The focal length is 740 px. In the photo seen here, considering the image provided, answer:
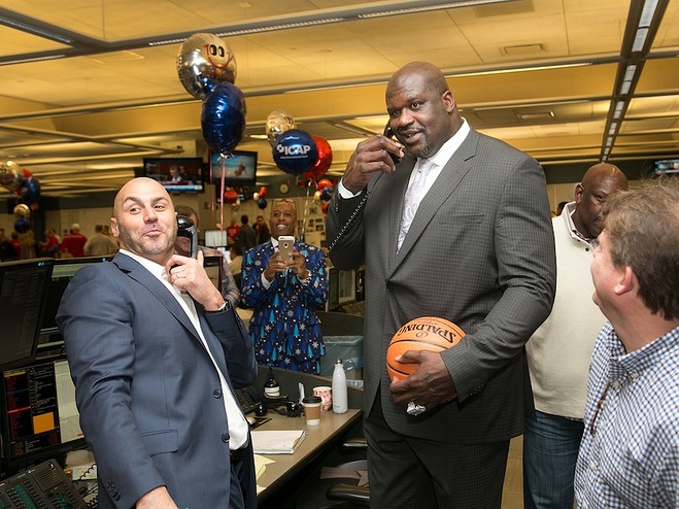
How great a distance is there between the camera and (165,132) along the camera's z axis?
489 inches

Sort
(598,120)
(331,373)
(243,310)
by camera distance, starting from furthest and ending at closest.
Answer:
(598,120)
(243,310)
(331,373)

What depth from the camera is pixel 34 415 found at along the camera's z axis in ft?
8.06

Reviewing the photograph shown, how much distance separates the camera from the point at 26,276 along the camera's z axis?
2.30 m

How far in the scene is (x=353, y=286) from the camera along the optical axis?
7397 mm

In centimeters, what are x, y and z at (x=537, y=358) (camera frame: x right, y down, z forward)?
(80, 42, 296)

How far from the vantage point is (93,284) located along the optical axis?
2035mm

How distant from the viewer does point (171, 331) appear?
208 cm

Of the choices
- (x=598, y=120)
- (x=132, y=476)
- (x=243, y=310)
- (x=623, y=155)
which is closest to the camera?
(x=132, y=476)

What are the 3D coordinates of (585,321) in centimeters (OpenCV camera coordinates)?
(97, 26, 287)

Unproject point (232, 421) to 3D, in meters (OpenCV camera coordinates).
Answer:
(-0.33, 0.51, 2.26)

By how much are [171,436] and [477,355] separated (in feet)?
2.77

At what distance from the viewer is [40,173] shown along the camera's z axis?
1979cm

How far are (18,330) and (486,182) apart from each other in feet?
4.92

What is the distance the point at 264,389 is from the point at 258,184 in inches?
878

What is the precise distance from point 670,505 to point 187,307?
147 cm

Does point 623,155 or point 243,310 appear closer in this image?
point 243,310

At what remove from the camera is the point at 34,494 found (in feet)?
7.29

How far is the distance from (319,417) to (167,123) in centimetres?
1047

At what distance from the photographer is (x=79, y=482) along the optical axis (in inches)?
105

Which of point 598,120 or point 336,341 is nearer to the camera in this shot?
point 336,341

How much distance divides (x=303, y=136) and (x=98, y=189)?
886 inches
